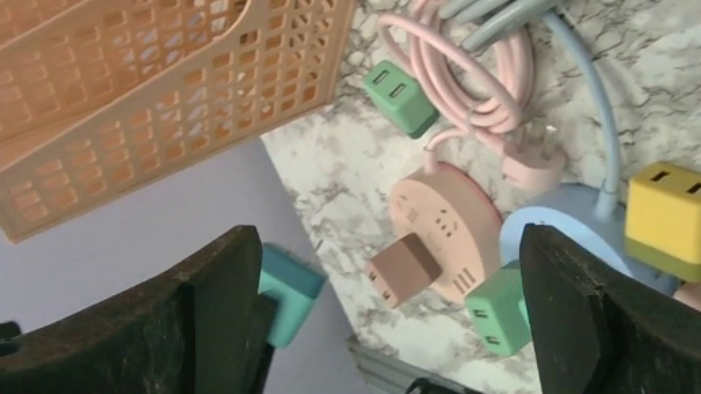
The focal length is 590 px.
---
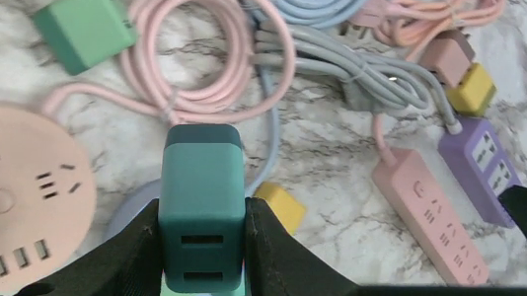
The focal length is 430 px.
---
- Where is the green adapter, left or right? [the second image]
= left
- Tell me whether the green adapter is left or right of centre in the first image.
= right
